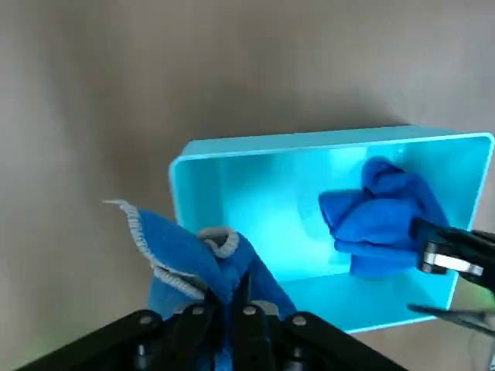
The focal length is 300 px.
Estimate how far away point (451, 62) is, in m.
0.363
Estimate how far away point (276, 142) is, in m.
0.300
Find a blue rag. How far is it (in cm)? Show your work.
Position in the image: (368, 219)
Edge pixels: (336, 249), (429, 189)
Size in pixels = √((429 − 336)² + (249 − 189)²) = 111 px
Real size ≈ 13.2 cm
Distance from the camera = focal length × real size / size in pixels = 300 × 13.2 / 111 = 35.7 cm
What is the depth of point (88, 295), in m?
0.397
